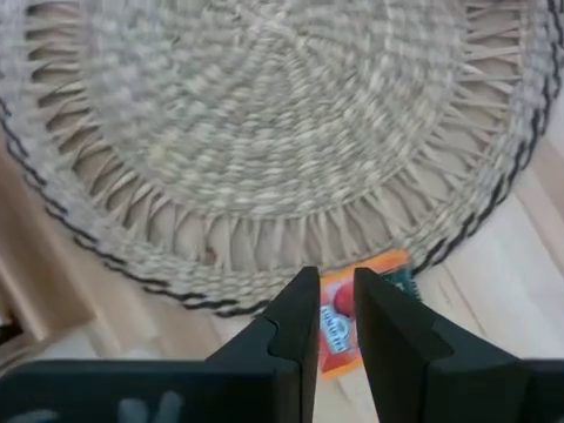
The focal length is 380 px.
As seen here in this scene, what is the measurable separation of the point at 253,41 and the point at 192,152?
0.08 meters

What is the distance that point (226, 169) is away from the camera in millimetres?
246

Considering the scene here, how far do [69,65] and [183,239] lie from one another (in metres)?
0.14

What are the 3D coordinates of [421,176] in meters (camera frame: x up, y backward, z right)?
(0.022, -0.233, 0.087)

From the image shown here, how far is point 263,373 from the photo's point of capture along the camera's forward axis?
3.6 centimetres

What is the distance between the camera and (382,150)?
23.6 centimetres

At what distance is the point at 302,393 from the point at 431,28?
0.804ft

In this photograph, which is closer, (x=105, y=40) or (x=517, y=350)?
(x=517, y=350)

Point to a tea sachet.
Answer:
(348,321)

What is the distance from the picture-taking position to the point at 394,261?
227 millimetres

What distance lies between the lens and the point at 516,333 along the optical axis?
8.95 inches

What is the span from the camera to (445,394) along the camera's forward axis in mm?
52

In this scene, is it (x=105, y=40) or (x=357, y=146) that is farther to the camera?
(x=105, y=40)

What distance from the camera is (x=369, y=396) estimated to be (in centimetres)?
23.5

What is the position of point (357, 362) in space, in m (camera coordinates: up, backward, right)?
(-0.094, -0.235, 0.048)

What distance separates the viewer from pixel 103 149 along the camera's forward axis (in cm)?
25.7

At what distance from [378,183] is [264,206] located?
0.07 m

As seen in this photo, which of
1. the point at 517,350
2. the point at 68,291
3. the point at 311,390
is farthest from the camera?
the point at 68,291
